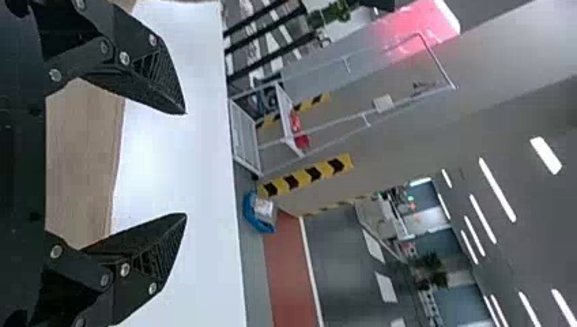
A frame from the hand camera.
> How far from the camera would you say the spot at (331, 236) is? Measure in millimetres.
4072 millimetres
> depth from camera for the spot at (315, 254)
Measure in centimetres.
319.3 centimetres
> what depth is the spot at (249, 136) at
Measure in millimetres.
2478 millimetres
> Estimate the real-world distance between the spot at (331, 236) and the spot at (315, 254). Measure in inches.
36.5 inches
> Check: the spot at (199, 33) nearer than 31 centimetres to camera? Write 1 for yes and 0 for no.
0
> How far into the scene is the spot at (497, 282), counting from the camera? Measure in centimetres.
847.5 centimetres
